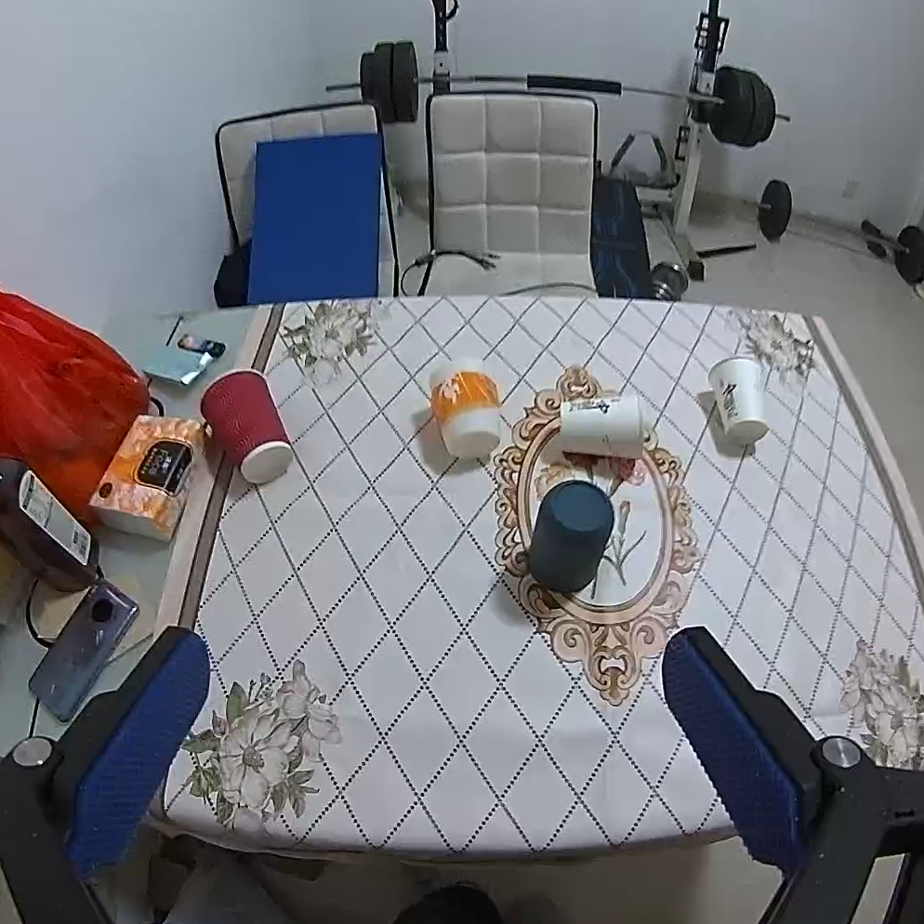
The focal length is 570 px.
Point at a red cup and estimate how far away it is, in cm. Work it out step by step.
Pixel: (245, 427)
Edges: (224, 375), (268, 483)
Span in the image = √((268 - 224)² + (483 - 375)²) = 117 px
Real span ≈ 13.2 cm
Depth = focal length · real span / span in the image = 570 · 13.2 / 117 = 64.3 cm
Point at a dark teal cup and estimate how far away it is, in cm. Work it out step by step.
Pixel: (571, 534)
Edges: (534, 524), (606, 548)
Span in the image = √((606 - 534)² + (548 - 524)²) = 76 px
Real span ≈ 6.7 cm
Depth = focal length · real span / span in the image = 570 · 6.7 / 76 = 50.2 cm
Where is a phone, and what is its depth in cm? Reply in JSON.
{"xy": [85, 650], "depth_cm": 50.6}
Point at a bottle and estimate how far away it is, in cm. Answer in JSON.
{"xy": [25, 522], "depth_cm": 45.2}
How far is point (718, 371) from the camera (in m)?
0.633
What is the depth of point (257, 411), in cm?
60.6
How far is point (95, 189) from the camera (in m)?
0.749
